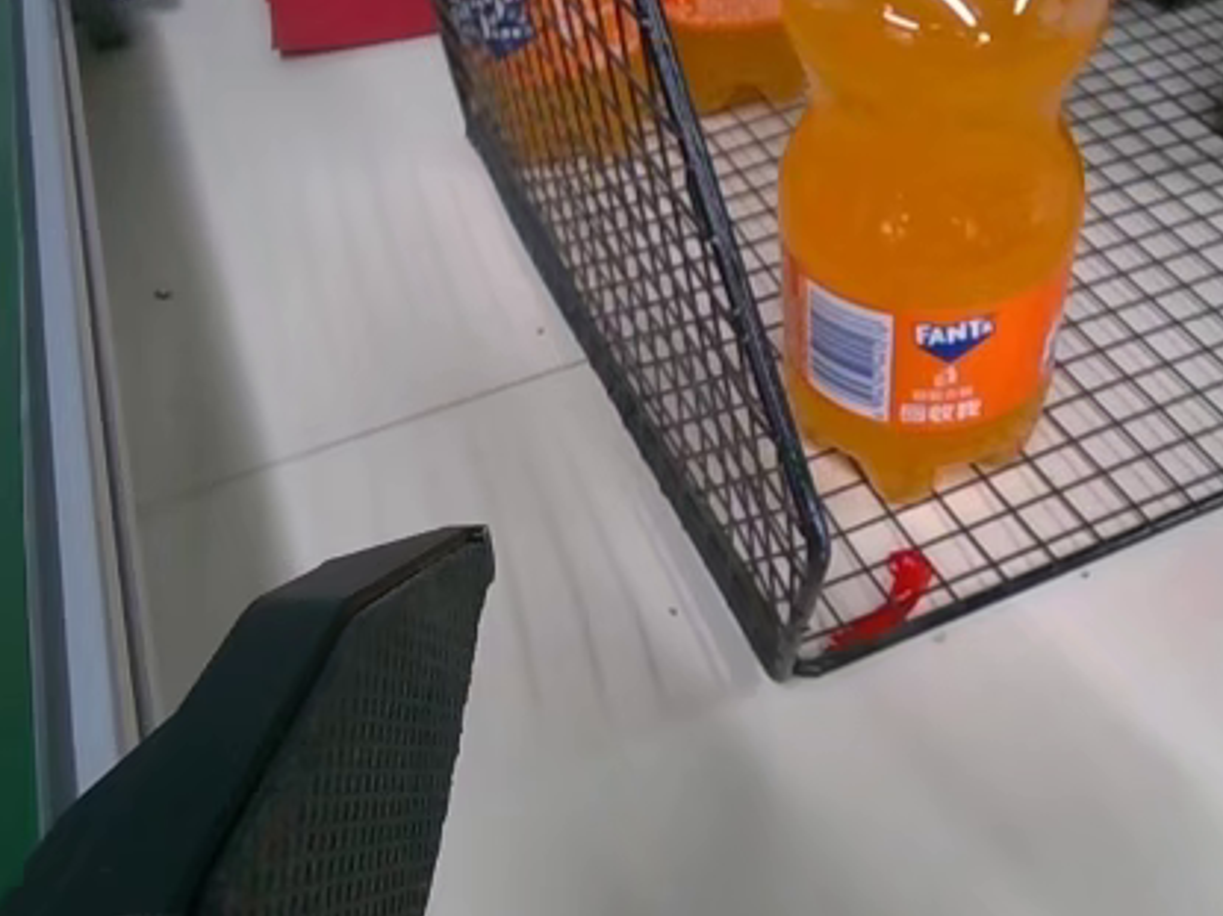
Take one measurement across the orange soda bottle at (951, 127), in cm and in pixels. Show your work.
Actual size ~ 5.2 cm
Edge pixels: (800, 125), (1065, 129)
Size in the image = sqrt((1065 - 800)**2 + (129 - 125)**2) = 265 px
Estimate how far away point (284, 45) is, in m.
0.442
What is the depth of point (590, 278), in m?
0.309
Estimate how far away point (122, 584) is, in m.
0.191
